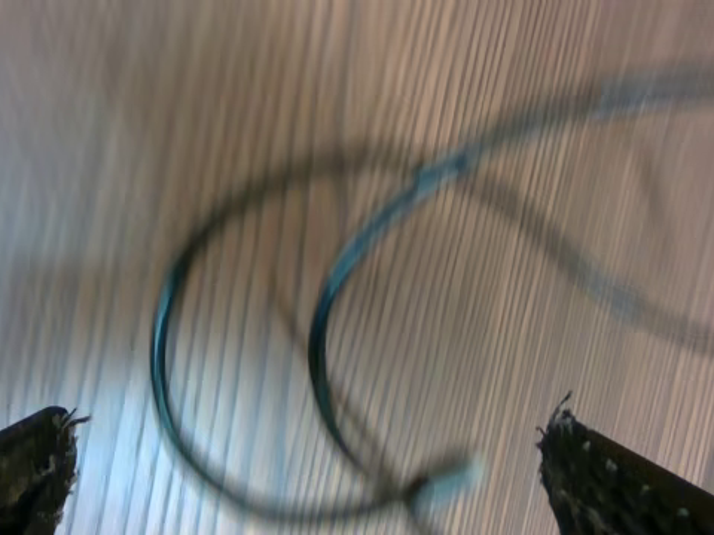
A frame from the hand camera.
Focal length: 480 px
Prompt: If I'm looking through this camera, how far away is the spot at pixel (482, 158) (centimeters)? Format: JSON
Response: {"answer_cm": 20.6}

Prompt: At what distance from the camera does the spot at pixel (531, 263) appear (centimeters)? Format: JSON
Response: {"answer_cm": 22.2}

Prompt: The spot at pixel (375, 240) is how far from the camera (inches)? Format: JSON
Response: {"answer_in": 7.4}

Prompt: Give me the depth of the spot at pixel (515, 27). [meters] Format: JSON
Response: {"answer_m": 0.207}

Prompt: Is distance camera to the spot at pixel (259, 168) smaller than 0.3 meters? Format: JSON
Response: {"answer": true}

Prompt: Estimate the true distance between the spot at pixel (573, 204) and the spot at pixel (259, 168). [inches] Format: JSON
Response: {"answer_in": 5.8}

